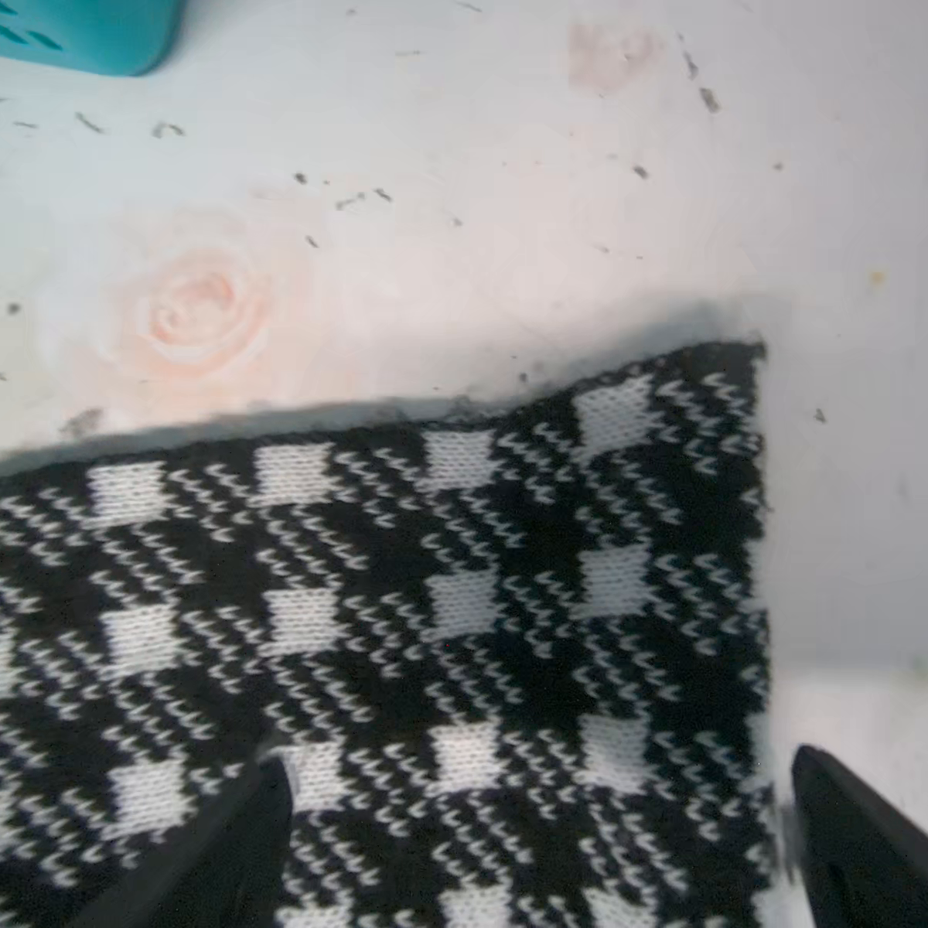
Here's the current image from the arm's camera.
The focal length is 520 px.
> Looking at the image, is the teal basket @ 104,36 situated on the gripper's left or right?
left
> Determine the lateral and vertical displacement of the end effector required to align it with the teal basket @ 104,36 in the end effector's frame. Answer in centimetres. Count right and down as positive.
-11.6, -12.5
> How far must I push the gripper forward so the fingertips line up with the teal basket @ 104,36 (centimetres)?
11.5
